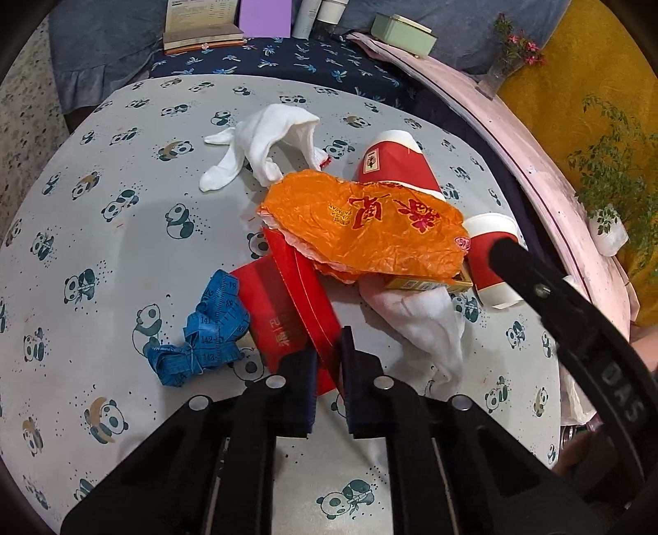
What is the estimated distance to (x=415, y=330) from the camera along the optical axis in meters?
0.15

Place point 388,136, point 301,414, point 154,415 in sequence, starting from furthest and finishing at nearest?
point 388,136 > point 154,415 > point 301,414

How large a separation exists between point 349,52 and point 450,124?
1.305 ft

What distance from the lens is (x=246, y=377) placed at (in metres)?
0.13

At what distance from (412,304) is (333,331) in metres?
0.05

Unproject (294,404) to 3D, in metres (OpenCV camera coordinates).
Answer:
(-0.011, 0.042, 0.069)

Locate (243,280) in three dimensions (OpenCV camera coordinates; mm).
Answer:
(-49, 8, 137)

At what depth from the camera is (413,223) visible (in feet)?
0.47

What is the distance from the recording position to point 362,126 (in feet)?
0.93

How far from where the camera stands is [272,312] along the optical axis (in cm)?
13.1

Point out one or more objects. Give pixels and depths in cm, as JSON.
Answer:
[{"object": "red envelope", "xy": [283, 304], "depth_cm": 13.2}, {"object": "tipped red-and-white cup", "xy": [395, 160], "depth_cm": 19.9}, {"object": "white cloth", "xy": [427, 321], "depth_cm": 13.8}]

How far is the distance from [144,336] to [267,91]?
31.9 centimetres

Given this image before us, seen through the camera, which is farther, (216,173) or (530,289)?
(216,173)

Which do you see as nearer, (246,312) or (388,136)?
(246,312)

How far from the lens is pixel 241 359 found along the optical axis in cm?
13.3

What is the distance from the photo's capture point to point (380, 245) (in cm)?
13.6

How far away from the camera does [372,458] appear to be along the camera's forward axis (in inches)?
4.87

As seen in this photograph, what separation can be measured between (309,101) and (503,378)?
389mm
